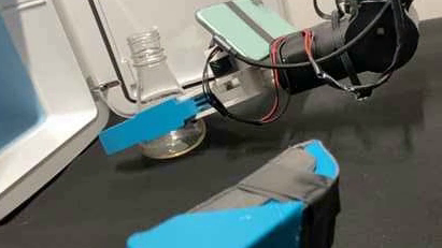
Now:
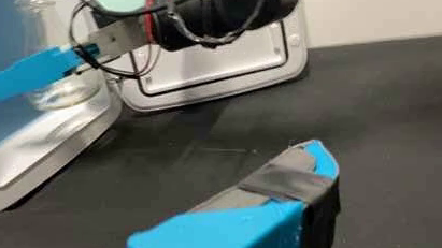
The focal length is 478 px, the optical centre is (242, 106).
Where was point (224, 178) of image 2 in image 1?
[209, 180]
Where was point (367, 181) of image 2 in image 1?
[350, 174]
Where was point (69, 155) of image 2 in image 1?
[56, 167]
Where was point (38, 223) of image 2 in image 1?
[25, 238]
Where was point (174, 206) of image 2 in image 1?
[160, 212]
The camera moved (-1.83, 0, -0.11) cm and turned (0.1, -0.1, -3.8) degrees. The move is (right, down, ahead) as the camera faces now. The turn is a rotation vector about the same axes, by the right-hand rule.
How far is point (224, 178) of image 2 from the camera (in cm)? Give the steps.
Same point in image 1: (209, 180)
Lens distortion: small
Without the rotation = (209, 180) rotated by (-0.1, 0.1, 3.8) degrees = (205, 179)
Shift in x = 205 − 224 = -19 px
Pixels from centre = 205 − 242 = -37 px
Depth = (focal length × move right − pixels from centre × move ahead) ÷ shift = (478 × (-1.83) − (-37) × (-0.11)) ÷ (-19) = (-874.74 − 4.07) ÷ (-19) = -878.81 ÷ (-19) = 46.3 cm
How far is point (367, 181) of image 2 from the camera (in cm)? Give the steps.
Same point in image 1: (350, 174)
Lens distortion: small
Without the rotation = (350, 174) rotated by (-0.1, 0.1, 3.8) degrees = (346, 182)
Shift in x = 346 − 367 = -21 px
Pixels from centre = 346 − 242 = 104 px
Depth = (focal length × move right − pixels from centre × move ahead) ÷ shift = (478 × (-1.83) − 104 × (-0.11)) ÷ (-21) = (-874.74 − (-11.44)) ÷ (-21) = -863.3 ÷ (-21) = 41.1 cm
